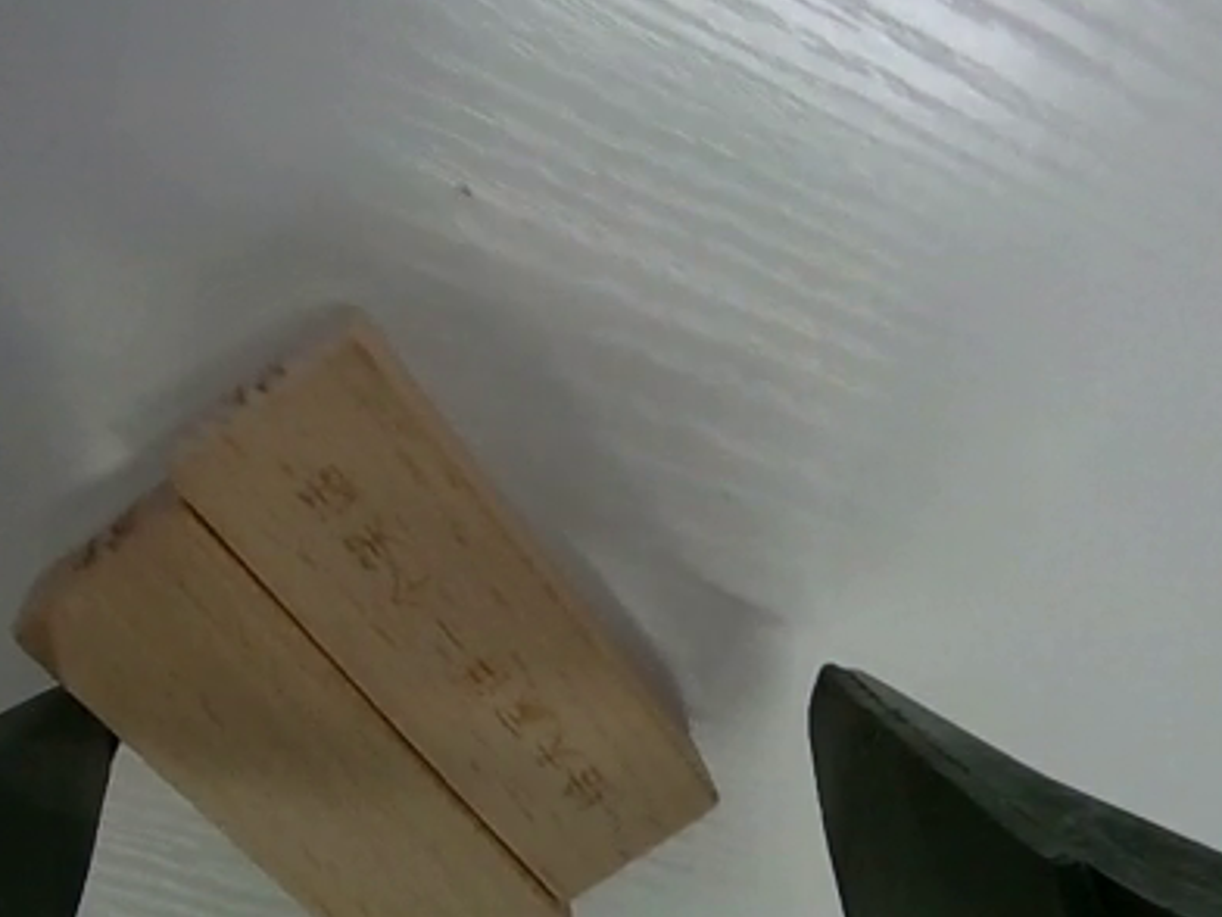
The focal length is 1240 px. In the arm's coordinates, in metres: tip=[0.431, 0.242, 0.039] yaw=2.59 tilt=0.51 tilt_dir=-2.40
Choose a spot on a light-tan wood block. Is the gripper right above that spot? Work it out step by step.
Light-tan wood block: at (154, 625)
Going straight down, the gripper lands at: (458, 698)
Error right in the image ≈ -0.033 m
Error up in the image ≈ 0.016 m
Image right, in the arm's axes = (cos(yaw), sin(yaw)) = (cos(2.59), sin(2.59)) = (-0.852, 0.524)
Image up, in the arm's axes = (-sin(yaw), cos(yaw)) = (-0.524, -0.852)
Move = error right × image right + error up × image up = -0.033 × (-0.852, 0.524) + 0.016 × (-0.524, -0.852) = (0.020, -0.031) m
Target = tip + move = (0.431, 0.242) + (0.020, -0.031) = (0.451, 0.211) m
Length of the move = √(0.020² + (-0.031)²) = 0.037 m
Lined up (within 0.02 m)? 0.037 ≥ 0.02, so no
